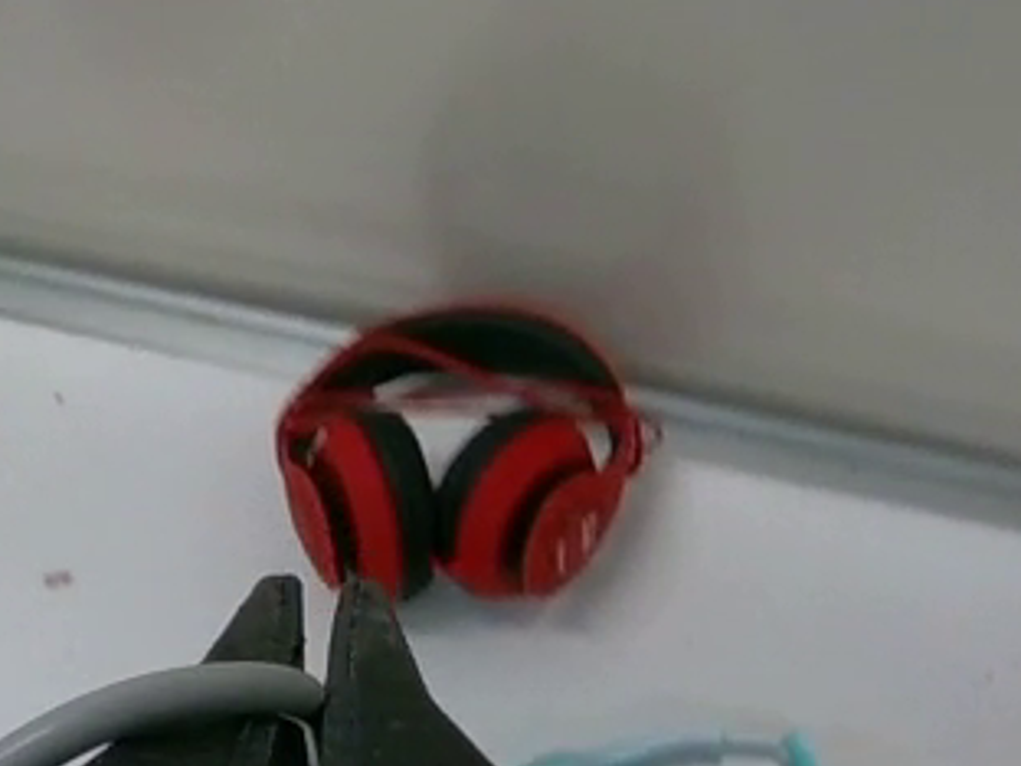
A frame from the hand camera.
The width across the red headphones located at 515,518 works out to 17 cm.
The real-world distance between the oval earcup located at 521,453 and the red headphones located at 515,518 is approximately 3 cm.
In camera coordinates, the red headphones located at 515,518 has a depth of 55 cm.
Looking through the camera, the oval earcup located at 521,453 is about 55 cm away.
